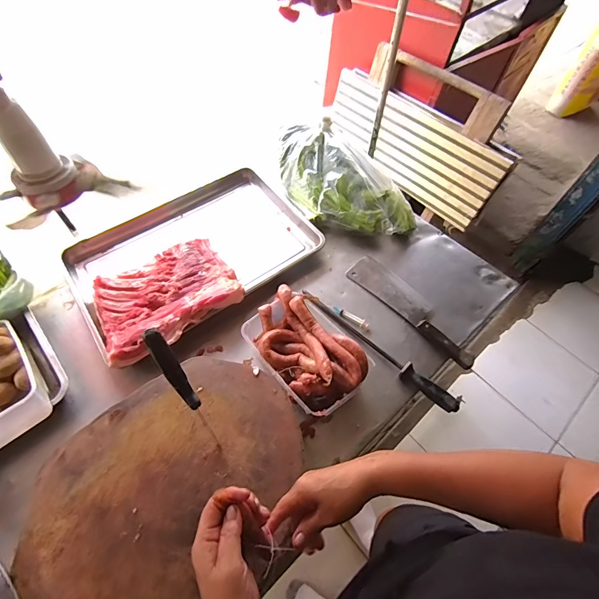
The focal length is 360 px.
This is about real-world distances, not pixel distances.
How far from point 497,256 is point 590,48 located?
4.760ft

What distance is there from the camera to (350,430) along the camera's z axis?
0.73m

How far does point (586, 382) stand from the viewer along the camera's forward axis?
1451 mm

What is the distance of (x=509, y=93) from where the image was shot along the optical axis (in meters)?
1.53

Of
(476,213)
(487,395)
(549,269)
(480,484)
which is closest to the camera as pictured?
(480,484)

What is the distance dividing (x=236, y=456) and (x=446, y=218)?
128.1 cm

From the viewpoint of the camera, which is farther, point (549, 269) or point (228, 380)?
point (549, 269)

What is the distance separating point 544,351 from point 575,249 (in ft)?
1.71

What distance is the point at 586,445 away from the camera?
1.42 meters

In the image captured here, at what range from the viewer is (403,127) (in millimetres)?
1343

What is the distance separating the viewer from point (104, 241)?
3.020 feet

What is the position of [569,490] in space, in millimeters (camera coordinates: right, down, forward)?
(261, 184, 350)

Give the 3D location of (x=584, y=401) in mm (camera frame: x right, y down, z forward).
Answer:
(1147, 409, 1442)

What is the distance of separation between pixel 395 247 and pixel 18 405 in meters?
0.85

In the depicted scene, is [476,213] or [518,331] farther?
[518,331]

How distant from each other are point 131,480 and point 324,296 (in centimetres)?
53.3

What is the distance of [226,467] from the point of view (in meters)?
0.60

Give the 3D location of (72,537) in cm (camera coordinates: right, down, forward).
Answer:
(-33.3, 34.9, 53.7)

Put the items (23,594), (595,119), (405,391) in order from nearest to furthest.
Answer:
(23,594)
(405,391)
(595,119)

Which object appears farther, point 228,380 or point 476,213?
point 476,213

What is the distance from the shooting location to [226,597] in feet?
1.09

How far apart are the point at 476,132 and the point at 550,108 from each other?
1.43 meters

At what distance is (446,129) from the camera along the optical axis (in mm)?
1282
